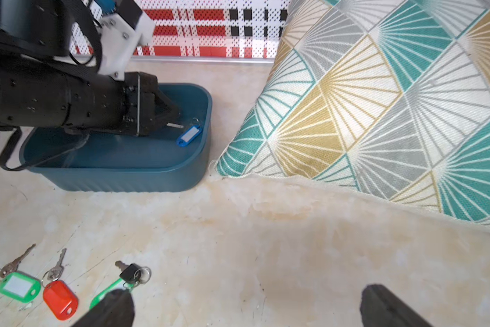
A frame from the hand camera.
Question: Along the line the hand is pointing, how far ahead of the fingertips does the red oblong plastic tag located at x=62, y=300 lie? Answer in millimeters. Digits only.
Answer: 117

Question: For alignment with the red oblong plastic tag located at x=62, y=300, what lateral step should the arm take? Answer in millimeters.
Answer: left by 202

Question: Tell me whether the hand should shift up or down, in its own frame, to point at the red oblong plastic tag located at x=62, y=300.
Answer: down

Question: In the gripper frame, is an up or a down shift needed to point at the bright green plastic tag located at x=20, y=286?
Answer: down

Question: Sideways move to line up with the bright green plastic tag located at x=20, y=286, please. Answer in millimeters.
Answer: left by 260

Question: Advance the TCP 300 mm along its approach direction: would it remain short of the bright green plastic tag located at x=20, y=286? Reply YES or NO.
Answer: NO

